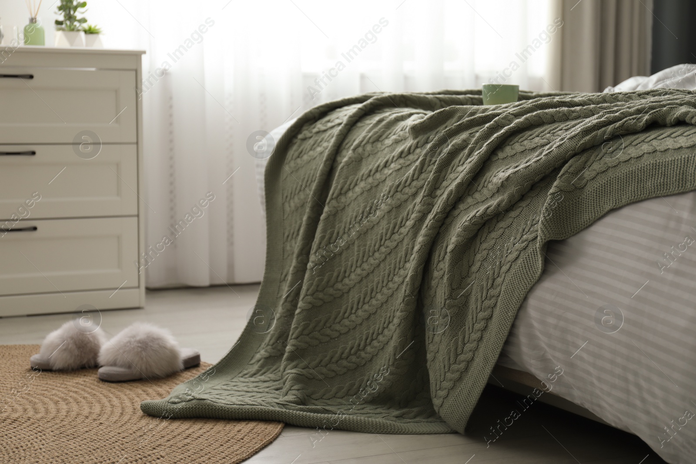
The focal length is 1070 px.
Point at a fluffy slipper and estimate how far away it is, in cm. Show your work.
Position in the image: (143, 355)
Edges: (99, 358), (198, 351)
Size in the image = √((198 − 99)² + (358 − 351)²) = 99 px
Real size ≈ 24.0 cm
Distance from the camera = focal length × real size / size in the image = 1070 × 24.0 / 99 = 259.4 cm
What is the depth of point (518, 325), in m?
2.09
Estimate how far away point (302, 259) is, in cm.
252.3
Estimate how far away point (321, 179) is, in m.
2.56
